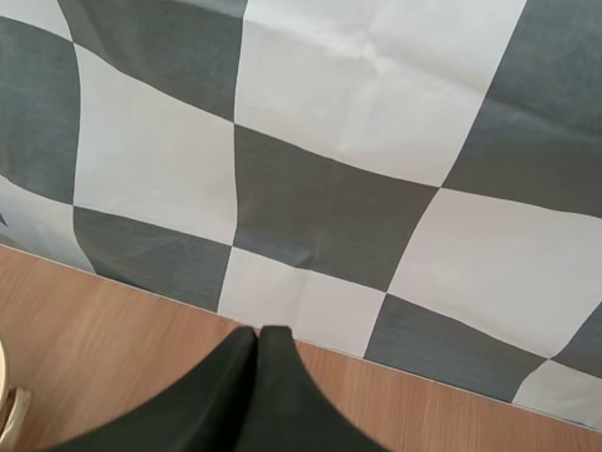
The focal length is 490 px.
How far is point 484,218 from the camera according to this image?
354 mm

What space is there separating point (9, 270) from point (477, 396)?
19.44 inches

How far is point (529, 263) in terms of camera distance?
375mm

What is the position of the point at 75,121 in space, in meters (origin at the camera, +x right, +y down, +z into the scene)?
(-0.199, -0.093, 0.428)

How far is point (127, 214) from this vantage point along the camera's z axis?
1.552 feet

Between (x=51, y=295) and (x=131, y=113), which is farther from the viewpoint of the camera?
(x=51, y=295)

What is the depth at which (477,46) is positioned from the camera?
266mm

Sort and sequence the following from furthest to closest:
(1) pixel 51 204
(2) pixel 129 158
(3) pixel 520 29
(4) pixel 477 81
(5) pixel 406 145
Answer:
1. (1) pixel 51 204
2. (2) pixel 129 158
3. (5) pixel 406 145
4. (4) pixel 477 81
5. (3) pixel 520 29

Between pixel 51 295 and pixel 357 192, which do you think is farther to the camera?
pixel 51 295

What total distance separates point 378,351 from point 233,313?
0.153 meters

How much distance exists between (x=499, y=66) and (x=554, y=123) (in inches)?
1.90

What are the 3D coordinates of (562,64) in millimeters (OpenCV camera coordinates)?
(143, -88, 255)

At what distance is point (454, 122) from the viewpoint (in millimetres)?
297

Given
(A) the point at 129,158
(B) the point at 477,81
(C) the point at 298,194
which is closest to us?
(B) the point at 477,81

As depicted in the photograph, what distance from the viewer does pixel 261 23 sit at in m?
0.302

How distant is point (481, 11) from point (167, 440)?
0.882ft

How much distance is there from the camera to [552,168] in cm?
30.1

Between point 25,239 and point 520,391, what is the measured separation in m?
0.578

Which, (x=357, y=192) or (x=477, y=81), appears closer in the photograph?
(x=477, y=81)

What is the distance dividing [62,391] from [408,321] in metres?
0.320

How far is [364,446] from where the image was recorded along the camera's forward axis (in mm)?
62

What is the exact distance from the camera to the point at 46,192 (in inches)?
18.58

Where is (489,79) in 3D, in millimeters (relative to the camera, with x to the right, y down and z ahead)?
(109, -85, 273)
